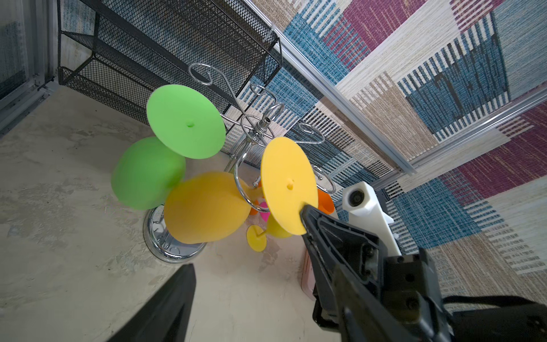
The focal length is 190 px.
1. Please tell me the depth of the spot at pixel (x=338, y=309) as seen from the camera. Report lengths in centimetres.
Around 8.8 cm
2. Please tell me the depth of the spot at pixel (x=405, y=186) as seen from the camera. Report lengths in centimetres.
Around 84.1 cm
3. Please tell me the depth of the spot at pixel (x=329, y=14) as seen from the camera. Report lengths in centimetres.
Around 43.6 cm
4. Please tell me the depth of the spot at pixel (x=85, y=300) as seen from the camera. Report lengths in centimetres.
Around 30.0 cm
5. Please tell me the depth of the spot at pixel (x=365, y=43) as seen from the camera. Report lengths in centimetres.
Around 48.3 cm
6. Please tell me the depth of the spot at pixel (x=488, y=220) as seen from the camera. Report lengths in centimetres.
Around 61.8 cm
